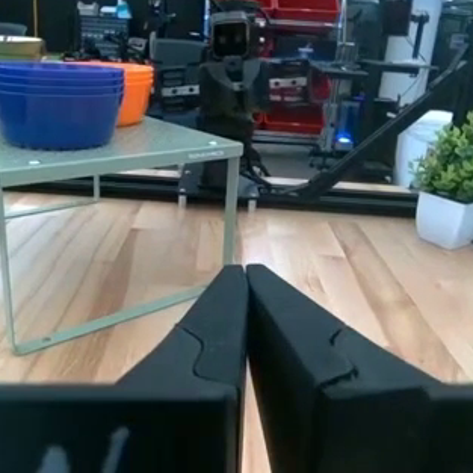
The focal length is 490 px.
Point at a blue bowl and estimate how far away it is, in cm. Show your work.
Pixel: (46, 123)
Opposite edges: (53, 148), (55, 95)
Apparent size = √((55 - 53)² + (148 - 95)²) = 53 px
True size ≈ 4.3 cm
Distance from the camera = focal length · true size / apparent size = 490 · 4.3 / 53 = 39.8 cm
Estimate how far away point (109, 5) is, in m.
4.454
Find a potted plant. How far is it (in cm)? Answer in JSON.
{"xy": [460, 177], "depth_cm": 61.0}
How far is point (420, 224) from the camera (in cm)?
66.8
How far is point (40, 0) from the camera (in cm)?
448.3
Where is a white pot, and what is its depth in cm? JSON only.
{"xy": [449, 221], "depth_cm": 63.4}
